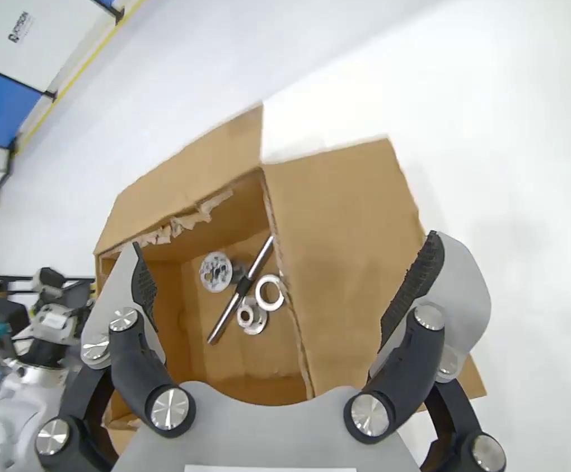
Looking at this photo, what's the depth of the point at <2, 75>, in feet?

8.2 ft

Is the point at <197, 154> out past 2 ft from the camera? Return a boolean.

False

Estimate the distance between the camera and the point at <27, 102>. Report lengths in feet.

9.5 ft

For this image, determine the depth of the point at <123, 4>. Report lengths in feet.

7.3 ft

